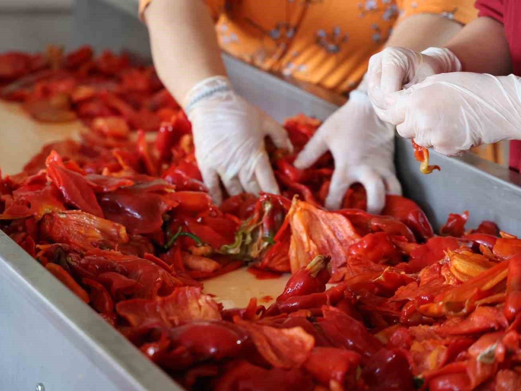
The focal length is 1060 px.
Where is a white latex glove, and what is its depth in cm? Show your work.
Position in the image: (231, 139)
Opposite edges: (203, 81), (257, 193)
Span in the image = sqrt((257 - 203)^2 + (193 - 81)^2) = 124 px
True span: about 16.7 cm
Depth = focal length * true span / span in the image = 1060 * 16.7 / 124 = 142.8 cm
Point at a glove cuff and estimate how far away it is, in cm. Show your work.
Position in the image: (205, 90)
Opposite edges: (184, 104), (227, 78)
Span in the image = sqrt((227 - 184)^2 + (104 - 78)^2) = 50 px
True span: about 6.9 cm
Depth = focal length * true span / span in the image = 1060 * 6.9 / 50 = 146.3 cm
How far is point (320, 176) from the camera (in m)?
1.45
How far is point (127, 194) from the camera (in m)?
1.30
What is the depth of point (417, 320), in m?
1.10
